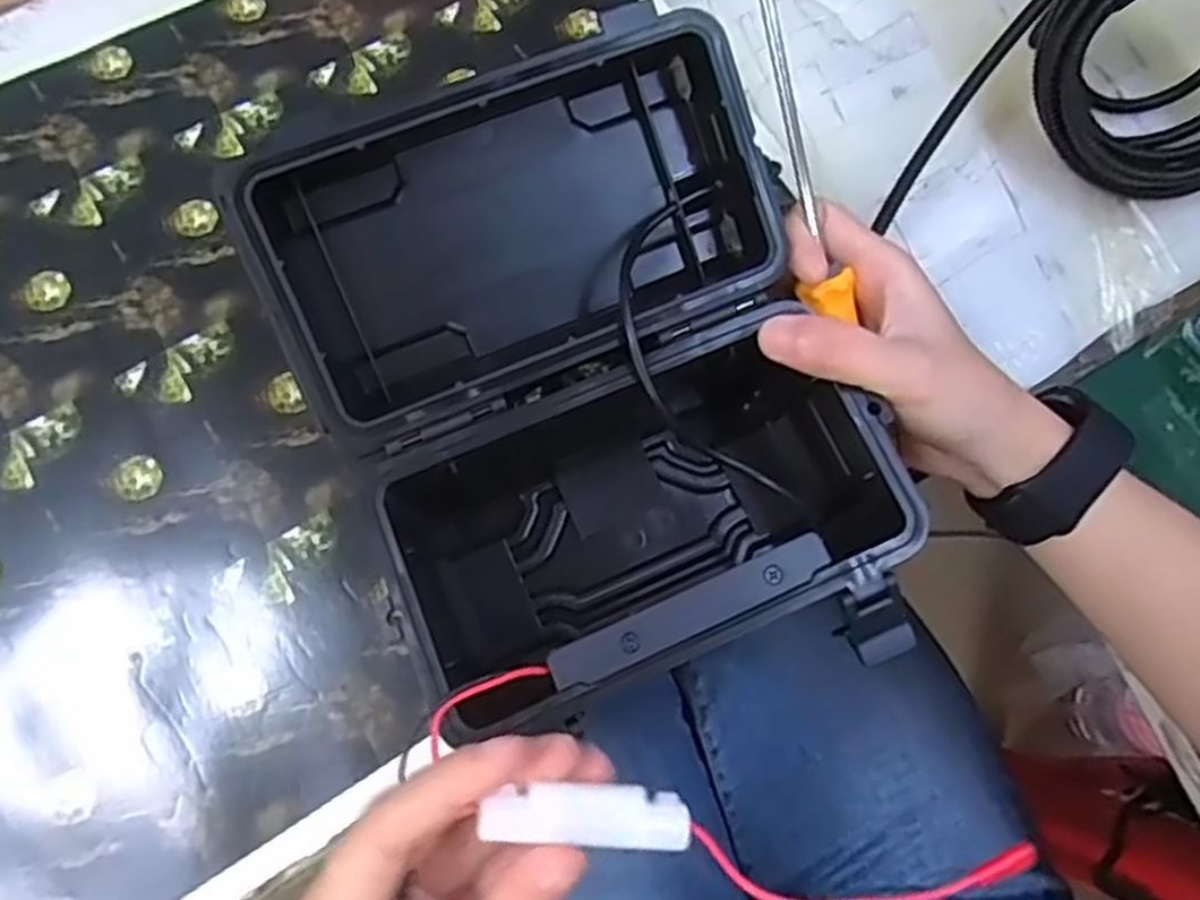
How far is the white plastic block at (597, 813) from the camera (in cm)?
22.8
